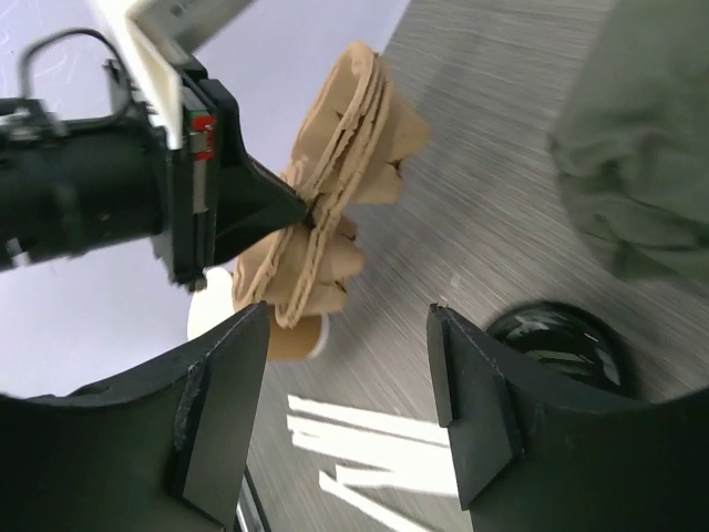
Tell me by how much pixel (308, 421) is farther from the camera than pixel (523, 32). roughly 9.7 cm
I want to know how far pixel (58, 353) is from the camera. roughly 57.7 cm
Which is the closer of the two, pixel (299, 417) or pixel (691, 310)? pixel (691, 310)
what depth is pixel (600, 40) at roughly 25.2 cm
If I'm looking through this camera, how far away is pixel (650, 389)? roughly 23.9 cm
